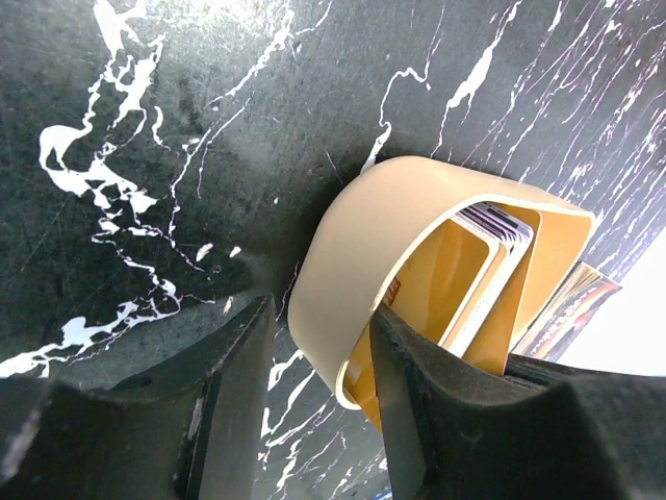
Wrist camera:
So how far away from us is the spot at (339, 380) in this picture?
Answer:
0.147 m
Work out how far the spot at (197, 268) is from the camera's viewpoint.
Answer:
0.135 m
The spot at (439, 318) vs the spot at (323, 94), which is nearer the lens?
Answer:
the spot at (323, 94)
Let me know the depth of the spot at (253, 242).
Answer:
0.144 m
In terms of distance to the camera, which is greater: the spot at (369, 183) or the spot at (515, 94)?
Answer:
the spot at (515, 94)
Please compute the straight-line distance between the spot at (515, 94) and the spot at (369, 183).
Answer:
0.101 m
